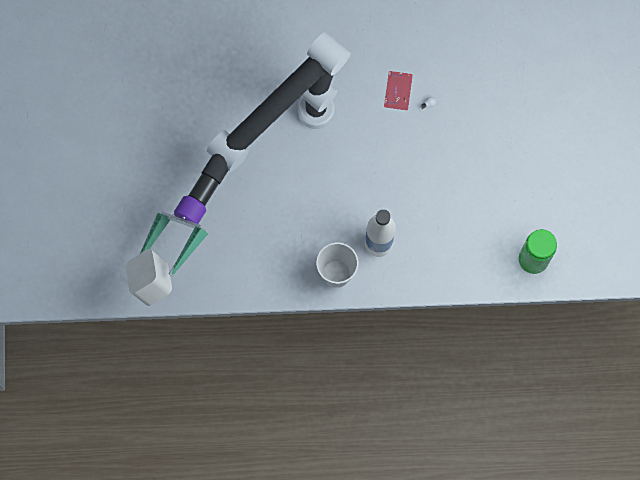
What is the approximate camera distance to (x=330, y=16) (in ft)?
13.29

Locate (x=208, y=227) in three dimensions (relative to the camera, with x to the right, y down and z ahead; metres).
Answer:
(-0.242, -0.027, 3.930)

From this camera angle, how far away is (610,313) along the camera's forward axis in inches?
185.94

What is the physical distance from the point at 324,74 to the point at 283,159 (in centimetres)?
29.5

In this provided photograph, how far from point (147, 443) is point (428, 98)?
125.1cm

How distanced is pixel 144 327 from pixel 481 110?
3.902 ft

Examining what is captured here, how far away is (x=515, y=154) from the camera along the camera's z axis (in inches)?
156.54

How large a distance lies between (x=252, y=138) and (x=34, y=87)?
1.770 feet

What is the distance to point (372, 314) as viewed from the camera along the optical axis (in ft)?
15.47

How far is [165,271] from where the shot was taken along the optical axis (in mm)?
3787

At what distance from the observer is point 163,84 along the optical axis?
400.8 cm

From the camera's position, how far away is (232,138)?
3820 millimetres

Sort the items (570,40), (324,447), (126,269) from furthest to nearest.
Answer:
(324,447) → (570,40) → (126,269)

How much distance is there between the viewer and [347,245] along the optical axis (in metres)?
3.82

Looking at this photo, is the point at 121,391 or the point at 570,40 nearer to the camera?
the point at 570,40

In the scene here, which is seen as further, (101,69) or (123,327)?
(123,327)

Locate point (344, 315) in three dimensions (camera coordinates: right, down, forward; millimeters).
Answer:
(64, 196, 4715)
